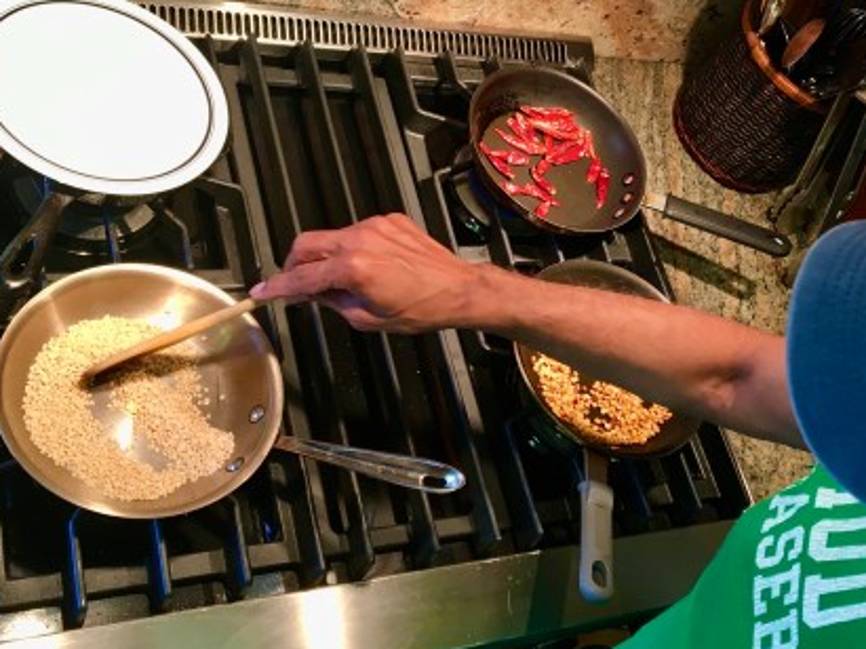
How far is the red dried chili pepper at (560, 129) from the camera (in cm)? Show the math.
Opposite edges: (532, 128), (582, 128)
True size ≈ 6.7 cm
Apparent size = 582 - 532 = 50 px
Focal length ≈ 1030 px
Depth = focal length · true size / apparent size = 1030 · 6.7 / 50 = 138.0 cm
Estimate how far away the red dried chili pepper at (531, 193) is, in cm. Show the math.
Opposite edges: (502, 185), (556, 197)
True size ≈ 7.0 cm
Apparent size = √((556 - 502)² + (197 - 185)²) = 55 px
Depth = focal length · true size / apparent size = 1030 · 7.0 / 55 = 131.1 cm
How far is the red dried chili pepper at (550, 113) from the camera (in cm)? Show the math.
Opposite edges: (520, 112), (574, 115)
True size ≈ 7.3 cm
Apparent size = √((574 - 520)² + (115 - 112)²) = 54 px
Depth = focal length · true size / apparent size = 1030 · 7.3 / 54 = 139.2 cm
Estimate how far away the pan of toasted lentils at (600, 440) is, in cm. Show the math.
Opposite edges: (538, 273), (613, 591)
True size ≈ 38.0 cm
Apparent size = √((613 - 538)² + (591 - 273)²) = 327 px
Depth = focal length · true size / apparent size = 1030 · 38.0 / 327 = 119.7 cm
